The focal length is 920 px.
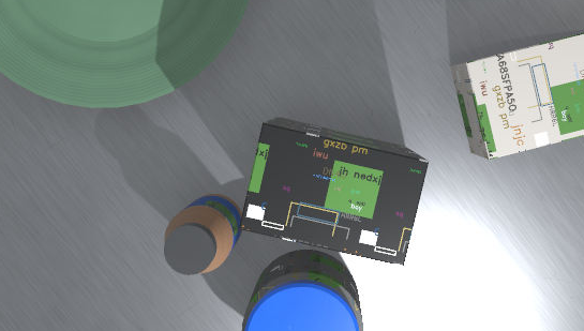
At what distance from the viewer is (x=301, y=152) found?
509mm

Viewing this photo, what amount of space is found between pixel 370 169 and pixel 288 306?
109mm

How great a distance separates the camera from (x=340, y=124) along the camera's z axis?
0.664 metres

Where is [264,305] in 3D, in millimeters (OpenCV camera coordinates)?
(-17, 86, 560)

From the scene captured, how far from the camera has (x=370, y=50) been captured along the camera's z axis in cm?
66.0

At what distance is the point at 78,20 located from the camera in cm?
66.2

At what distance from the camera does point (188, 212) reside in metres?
0.583

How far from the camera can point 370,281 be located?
672mm

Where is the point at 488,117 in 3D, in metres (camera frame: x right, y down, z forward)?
(0.126, -0.031, 0.583)

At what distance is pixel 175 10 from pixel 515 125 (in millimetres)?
253

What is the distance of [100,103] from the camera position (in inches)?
25.71

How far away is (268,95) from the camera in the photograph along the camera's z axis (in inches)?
26.18

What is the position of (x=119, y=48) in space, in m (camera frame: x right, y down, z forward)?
(-0.122, -0.083, 0.661)

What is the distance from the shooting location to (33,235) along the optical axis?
0.679 m
